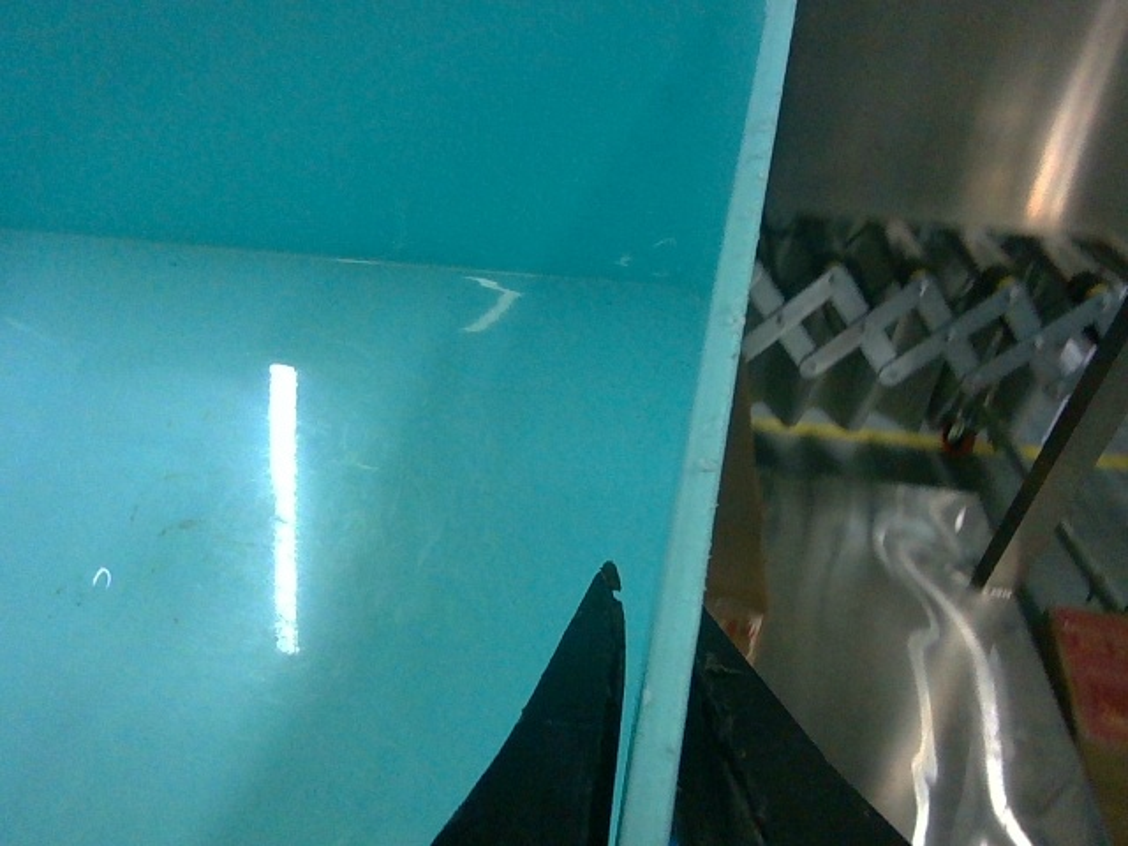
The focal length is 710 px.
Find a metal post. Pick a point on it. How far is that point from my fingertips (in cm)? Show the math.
Where the fingertips would meet: at (632, 596), depth: about 10.1 cm
Metal post: at (1090, 418), depth: about 77.9 cm
Forward = object depth - fingertip depth = 77.9 - 10.1 = 67.8 cm
Right of the fingertips: about 57.7 cm
Down from the fingertips: about -4.5 cm
Distance = sqrt(forward^2 + right^2 + down^2) = sqrt(67.8^2 + 57.7^2 + (-4.5)^2) = 89.1 cm
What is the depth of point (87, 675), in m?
0.165
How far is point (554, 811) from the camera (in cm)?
6.2
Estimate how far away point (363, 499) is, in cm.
17.6
